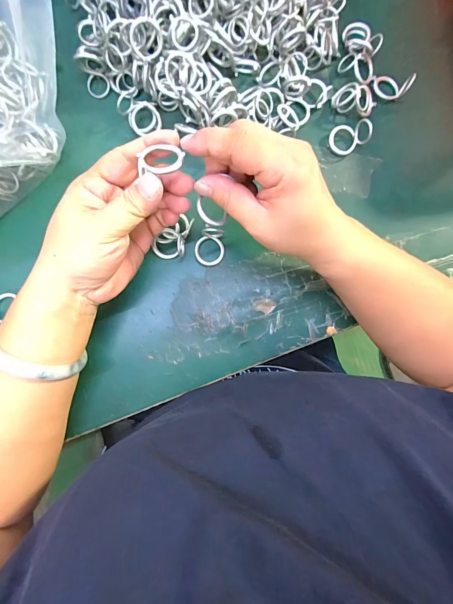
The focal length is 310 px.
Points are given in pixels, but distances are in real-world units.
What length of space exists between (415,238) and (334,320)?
0.383 feet

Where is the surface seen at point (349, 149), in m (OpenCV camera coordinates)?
(0.122, -0.151, 0.311)

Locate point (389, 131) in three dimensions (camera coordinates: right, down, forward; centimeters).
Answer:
(16.3, -17.0, 31.3)

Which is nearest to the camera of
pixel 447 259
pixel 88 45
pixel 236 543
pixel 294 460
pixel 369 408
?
pixel 236 543

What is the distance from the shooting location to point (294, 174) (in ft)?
0.616

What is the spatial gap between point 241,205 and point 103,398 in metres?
0.202

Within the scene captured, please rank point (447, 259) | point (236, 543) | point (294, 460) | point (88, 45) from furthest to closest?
point (447, 259), point (88, 45), point (294, 460), point (236, 543)

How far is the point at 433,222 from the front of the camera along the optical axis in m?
0.311

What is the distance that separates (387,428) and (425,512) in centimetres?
4.1

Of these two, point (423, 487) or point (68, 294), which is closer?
point (423, 487)

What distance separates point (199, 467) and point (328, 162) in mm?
292

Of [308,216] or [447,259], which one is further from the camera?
[447,259]

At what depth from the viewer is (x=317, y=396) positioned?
203 millimetres

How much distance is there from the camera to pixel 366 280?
233 mm

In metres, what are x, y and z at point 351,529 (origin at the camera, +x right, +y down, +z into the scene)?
(0.057, 0.103, 0.142)

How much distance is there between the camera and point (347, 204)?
30.8 centimetres

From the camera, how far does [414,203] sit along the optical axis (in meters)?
0.310

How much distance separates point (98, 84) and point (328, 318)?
12.38 inches

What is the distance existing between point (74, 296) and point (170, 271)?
9.6 centimetres

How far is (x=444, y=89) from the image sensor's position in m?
0.320

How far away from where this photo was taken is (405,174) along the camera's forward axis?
31.1 cm

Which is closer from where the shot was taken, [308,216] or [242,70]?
[308,216]

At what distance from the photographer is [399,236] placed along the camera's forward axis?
31.0cm
